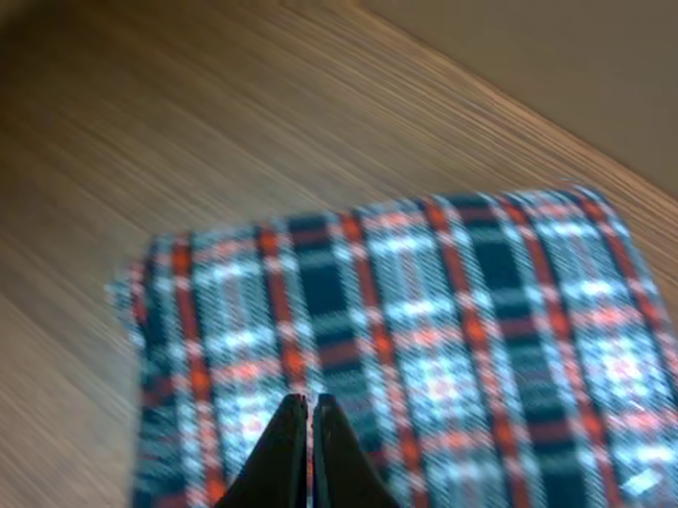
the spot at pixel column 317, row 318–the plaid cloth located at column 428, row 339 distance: 4.9 centimeters
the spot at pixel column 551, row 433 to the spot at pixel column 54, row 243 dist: 26.6 centimeters
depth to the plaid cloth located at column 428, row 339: 19.9 centimeters
